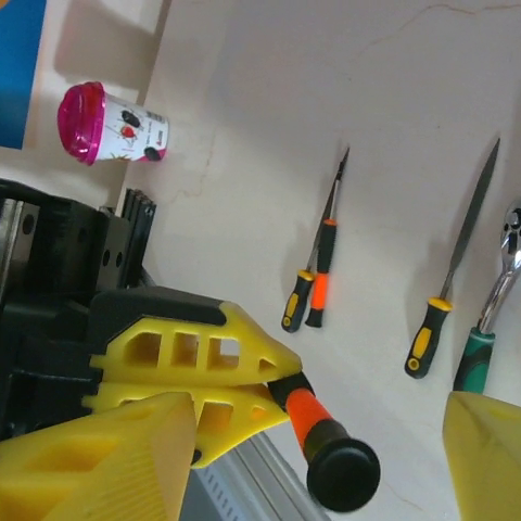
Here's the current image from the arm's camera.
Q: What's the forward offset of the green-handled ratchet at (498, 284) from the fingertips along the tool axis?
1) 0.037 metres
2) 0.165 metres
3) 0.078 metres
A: 2
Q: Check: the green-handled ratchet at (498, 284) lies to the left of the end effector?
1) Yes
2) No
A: 2
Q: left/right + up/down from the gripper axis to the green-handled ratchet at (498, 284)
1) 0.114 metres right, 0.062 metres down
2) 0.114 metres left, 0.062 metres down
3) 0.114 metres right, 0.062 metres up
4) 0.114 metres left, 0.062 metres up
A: 1
